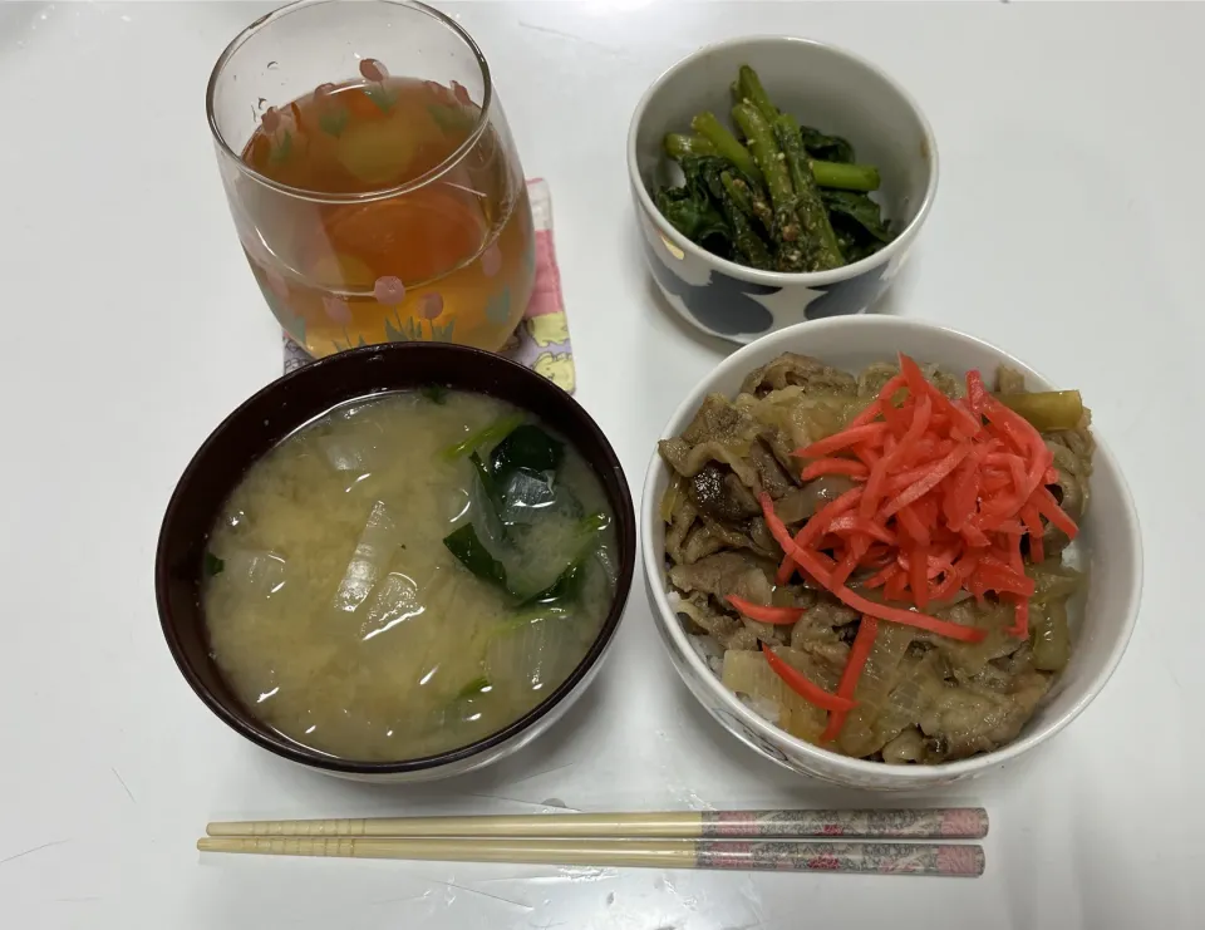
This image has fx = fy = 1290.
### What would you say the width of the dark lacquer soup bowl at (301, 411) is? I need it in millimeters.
The dark lacquer soup bowl at (301, 411): about 122 millimeters.

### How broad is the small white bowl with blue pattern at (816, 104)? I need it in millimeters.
I'd put it at 93 millimeters.

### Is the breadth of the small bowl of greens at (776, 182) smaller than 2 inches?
No.

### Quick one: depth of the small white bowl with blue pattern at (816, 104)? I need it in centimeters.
Estimated at 40.8 centimeters.

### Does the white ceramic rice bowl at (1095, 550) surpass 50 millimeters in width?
Yes.

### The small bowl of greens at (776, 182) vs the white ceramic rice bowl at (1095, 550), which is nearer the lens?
The white ceramic rice bowl sits closer.

